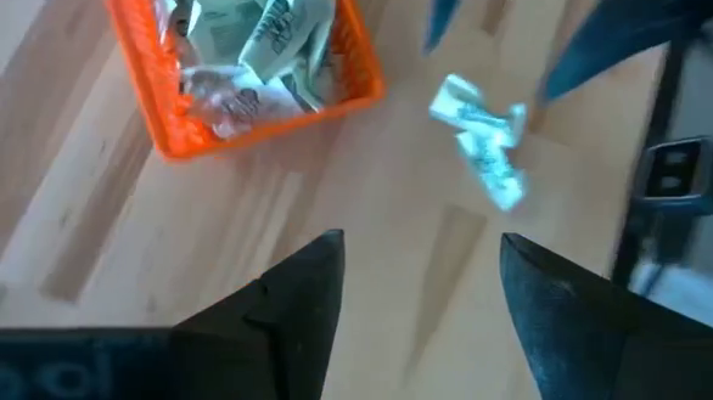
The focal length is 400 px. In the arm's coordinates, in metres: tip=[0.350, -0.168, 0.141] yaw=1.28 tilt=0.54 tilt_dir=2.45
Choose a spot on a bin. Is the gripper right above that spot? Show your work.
Bin: pixel (231, 61)
Where the gripper would land: (358, 248)
Offset right in the picture ≈ -0.072 m
Offset up in the picture ≈ 0.093 m
Picture right, in the arm's axes = (cos(yaw), sin(yaw)) = (cos(1.28), sin(1.28)) = (0.287, 0.958)
Picture up, in the arm's axes = (-sin(yaw), cos(yaw)) = (-0.958, 0.287)
Move = offset right · picture right + offset up · picture up = -0.072 · (0.287, 0.958) + 0.093 · (-0.958, 0.287) = (-0.110, -0.042) m
Goal = tip + move = (0.350, -0.168) + (-0.110, -0.042) = (0.240, -0.210) m
Length of the move = √((-0.110)² + (-0.042)²) = 0.118 m
Lined up (within 0.02 m)? 0.118 ≥ 0.02, so no
